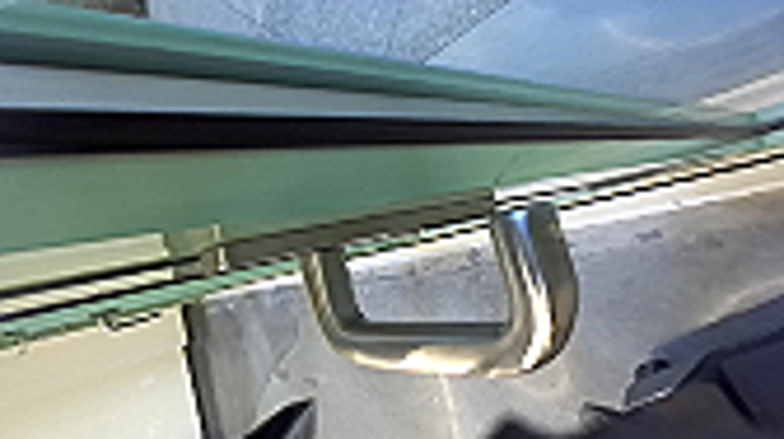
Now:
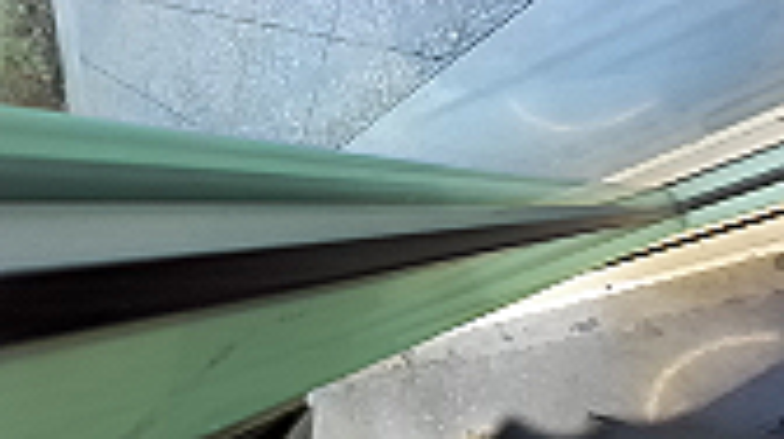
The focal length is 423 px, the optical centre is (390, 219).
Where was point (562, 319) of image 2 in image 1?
[625, 230]
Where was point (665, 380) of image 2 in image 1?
[719, 286]
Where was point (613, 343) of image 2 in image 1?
[673, 252]
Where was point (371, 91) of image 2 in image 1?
[459, 5]
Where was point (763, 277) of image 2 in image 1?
out of view
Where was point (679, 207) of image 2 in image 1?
[758, 128]
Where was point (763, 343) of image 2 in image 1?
out of view
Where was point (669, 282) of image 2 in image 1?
[738, 200]
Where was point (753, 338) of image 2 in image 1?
out of view
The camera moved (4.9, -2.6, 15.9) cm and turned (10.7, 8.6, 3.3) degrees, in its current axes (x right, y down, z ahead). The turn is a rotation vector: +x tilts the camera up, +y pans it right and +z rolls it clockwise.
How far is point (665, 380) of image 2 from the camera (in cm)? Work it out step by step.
Match in image 1: (719, 286)
Lens distortion: small
With the camera's turn undone = (719, 286) rotated by (-10.7, -8.6, -3.3) degrees = (643, 343)
Shift in y = 343 − 380 = -37 px
Pixels from centre = 343 − 219 = 124 px
Depth = (focal length × move down − pixels from centre × move ahead) ÷ shift = (423 × (-2.6) − 124 × 15.9) ÷ (-37) = (-1099.8 − 1971.6) ÷ (-37) = -3071.4 ÷ (-37) = 83.0 cm
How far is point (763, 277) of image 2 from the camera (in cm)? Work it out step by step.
Match in image 1: out of view, so can't triangulate
Depth by eye ≈ 73.5 cm
